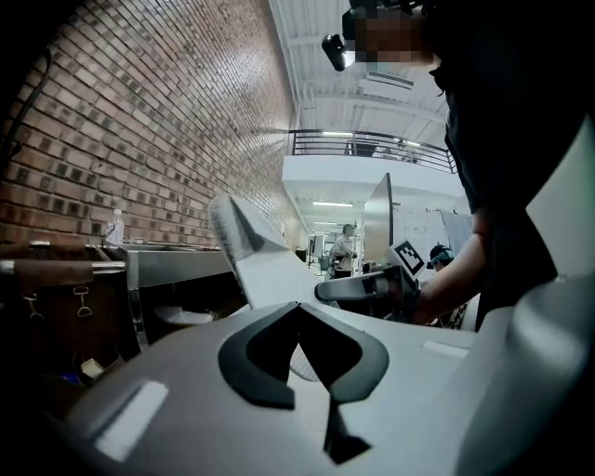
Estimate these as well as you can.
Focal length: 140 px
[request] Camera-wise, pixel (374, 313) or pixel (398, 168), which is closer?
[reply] pixel (374, 313)
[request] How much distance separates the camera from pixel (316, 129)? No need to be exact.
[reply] 10 feet
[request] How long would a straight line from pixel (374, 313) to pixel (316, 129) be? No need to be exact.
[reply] 13 feet
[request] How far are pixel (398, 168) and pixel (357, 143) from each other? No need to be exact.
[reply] 4 feet
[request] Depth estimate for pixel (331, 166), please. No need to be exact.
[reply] 9 feet
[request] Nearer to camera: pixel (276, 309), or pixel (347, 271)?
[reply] pixel (276, 309)
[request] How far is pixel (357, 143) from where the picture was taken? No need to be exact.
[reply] 9 feet
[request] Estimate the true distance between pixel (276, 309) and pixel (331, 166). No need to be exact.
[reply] 10 feet
